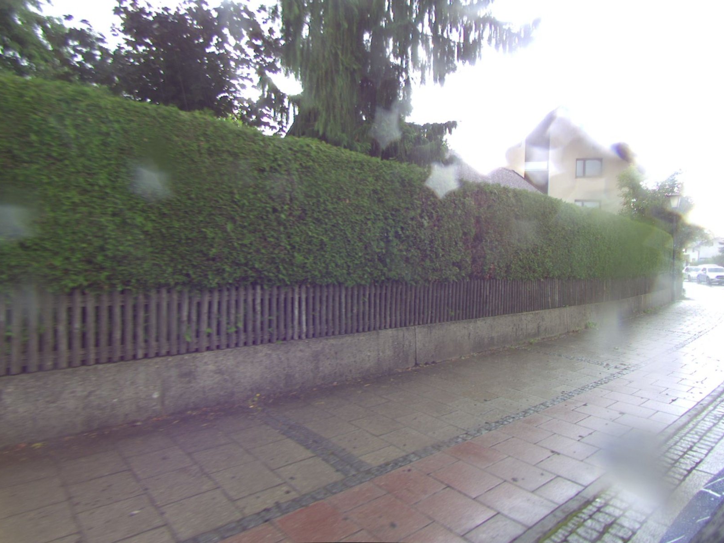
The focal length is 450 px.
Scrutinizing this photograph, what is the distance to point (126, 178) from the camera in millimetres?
3472

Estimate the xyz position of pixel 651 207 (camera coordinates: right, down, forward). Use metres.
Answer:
(11.84, -2.53, 18.52)

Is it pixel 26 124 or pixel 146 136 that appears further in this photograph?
pixel 146 136

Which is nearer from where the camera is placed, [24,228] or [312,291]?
[24,228]

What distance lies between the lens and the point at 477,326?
6766 millimetres

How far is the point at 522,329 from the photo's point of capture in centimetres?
774

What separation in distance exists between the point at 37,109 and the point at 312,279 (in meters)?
2.69

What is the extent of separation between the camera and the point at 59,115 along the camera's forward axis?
3.20 meters

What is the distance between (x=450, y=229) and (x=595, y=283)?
5740 mm

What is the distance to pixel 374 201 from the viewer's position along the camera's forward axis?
5.27 meters

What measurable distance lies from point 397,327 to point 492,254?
226 cm

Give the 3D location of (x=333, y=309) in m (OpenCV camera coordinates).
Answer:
(-0.32, 0.41, 4.98)

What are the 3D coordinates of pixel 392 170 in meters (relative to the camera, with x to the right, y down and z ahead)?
(0.37, -1.19, 5.49)

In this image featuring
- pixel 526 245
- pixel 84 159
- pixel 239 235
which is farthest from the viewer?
pixel 526 245

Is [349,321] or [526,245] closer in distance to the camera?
[349,321]

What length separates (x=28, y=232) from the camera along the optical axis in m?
3.09

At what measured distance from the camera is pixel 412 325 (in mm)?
5789

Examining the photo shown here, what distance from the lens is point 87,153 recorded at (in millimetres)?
3286

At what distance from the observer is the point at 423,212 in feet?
19.1

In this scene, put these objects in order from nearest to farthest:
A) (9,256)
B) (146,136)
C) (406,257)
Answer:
(9,256)
(146,136)
(406,257)

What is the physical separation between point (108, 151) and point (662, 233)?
1714 cm

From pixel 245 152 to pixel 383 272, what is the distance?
2.16 metres

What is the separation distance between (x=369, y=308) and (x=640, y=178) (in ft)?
66.5
